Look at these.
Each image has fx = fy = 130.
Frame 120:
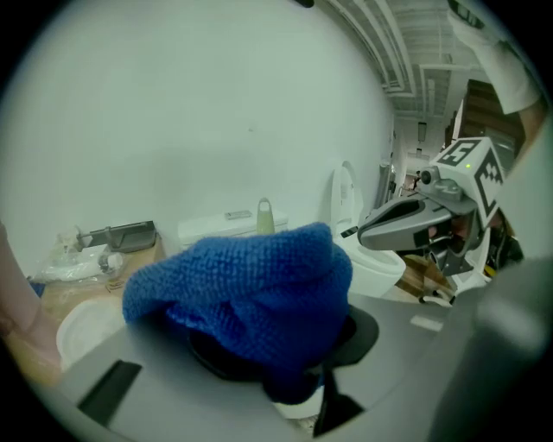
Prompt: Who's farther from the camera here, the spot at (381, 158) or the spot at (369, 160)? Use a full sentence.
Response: Ranking the spot at (381, 158) and the spot at (369, 160) by depth, the farther comes out as the spot at (381, 158).

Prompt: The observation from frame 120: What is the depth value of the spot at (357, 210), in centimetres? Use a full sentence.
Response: The spot at (357, 210) has a depth from the camera of 106.8 cm.

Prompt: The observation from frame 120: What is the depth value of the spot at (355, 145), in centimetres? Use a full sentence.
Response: The z-distance from the camera to the spot at (355, 145) is 104.8 cm.

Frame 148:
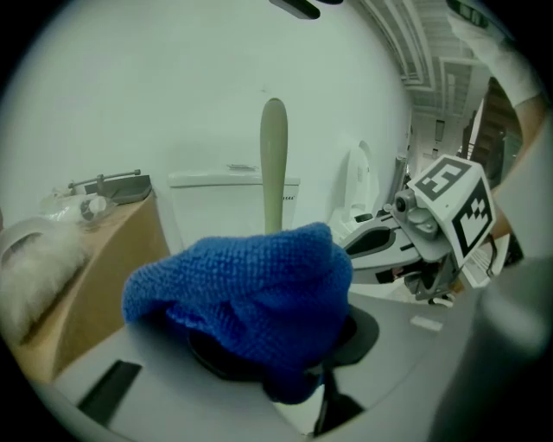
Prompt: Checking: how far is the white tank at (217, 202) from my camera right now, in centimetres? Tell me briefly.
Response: The depth of the white tank at (217, 202) is 30.2 cm.

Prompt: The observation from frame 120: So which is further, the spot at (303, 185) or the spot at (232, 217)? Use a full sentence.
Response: Ranking the spot at (303, 185) and the spot at (232, 217) by depth, the farther comes out as the spot at (303, 185).

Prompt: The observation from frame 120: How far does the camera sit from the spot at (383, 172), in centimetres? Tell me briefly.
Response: The spot at (383, 172) is at a depth of 177.9 cm.

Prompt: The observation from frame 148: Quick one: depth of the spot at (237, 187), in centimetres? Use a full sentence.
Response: Seen from the camera, the spot at (237, 187) lies at a depth of 31.2 cm.

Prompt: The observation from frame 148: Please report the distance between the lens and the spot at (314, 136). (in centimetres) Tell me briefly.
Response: The spot at (314, 136) is at a depth of 62.0 cm.

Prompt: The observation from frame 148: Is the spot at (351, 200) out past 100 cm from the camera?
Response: Nope.

